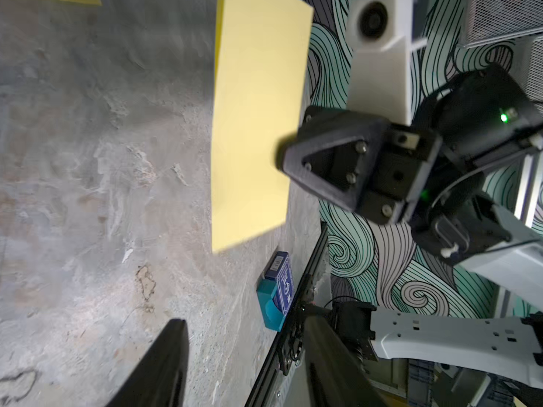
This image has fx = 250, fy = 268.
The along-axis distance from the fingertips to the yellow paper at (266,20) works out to 8.3 centimeters.
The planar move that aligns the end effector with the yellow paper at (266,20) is 1.0 centimeters to the right and 10.3 centimeters up.
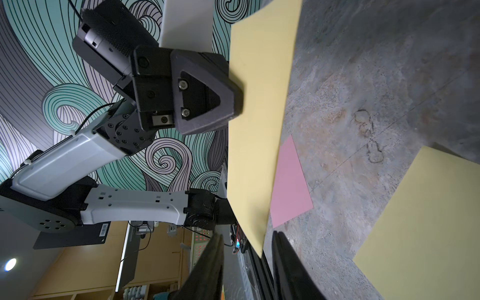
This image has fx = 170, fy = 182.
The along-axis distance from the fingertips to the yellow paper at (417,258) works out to 1.3 centimeters.
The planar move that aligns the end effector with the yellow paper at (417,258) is 12.3 centimeters to the right and 3.2 centimeters down.
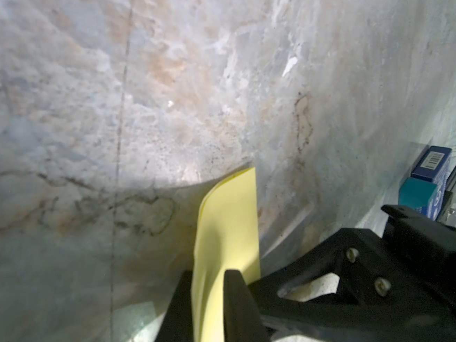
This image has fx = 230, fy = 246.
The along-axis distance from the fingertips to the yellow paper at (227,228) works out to 1.3 centimeters.
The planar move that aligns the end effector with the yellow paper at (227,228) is 0.7 centimeters to the right and 1.4 centimeters up.
